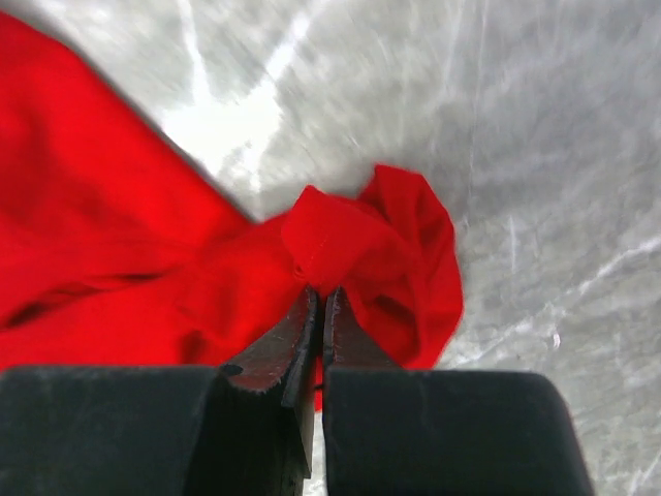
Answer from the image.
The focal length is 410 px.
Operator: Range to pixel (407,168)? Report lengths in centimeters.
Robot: 18.4 cm
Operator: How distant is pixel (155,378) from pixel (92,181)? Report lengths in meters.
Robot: 0.182 m
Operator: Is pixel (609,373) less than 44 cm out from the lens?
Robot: yes
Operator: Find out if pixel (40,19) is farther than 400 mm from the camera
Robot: no
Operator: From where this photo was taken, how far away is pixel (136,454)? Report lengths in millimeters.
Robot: 30 mm
